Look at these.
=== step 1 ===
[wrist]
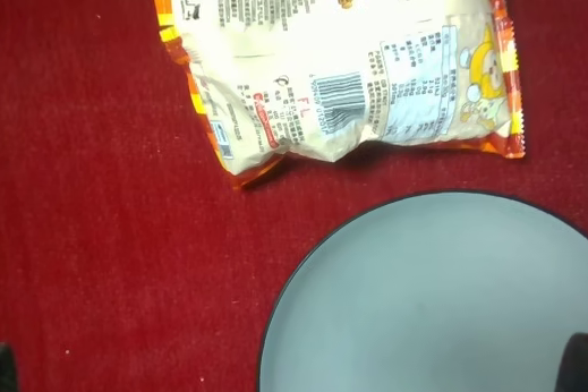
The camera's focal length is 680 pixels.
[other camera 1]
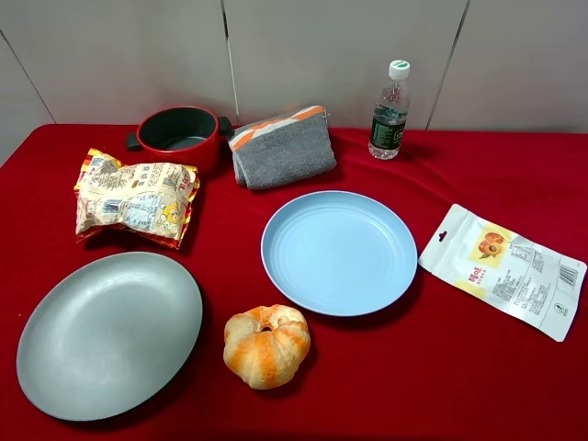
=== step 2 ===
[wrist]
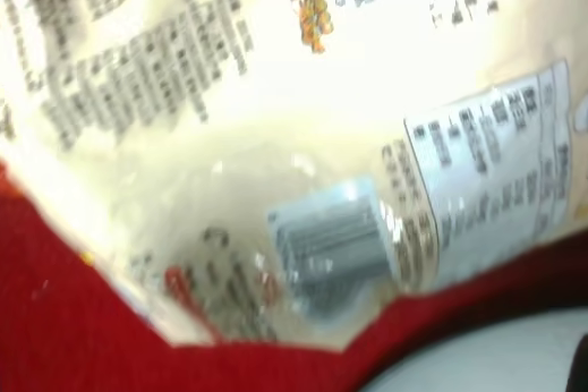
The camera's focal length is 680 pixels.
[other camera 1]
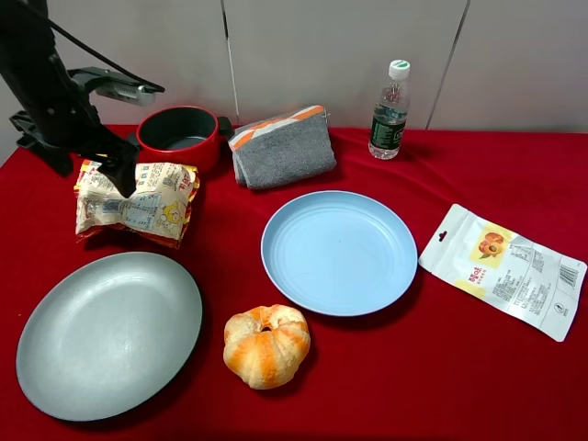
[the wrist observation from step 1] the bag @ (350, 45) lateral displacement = 4.2 centimeters right
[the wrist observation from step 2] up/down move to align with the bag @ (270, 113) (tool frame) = 3.4 centimeters up
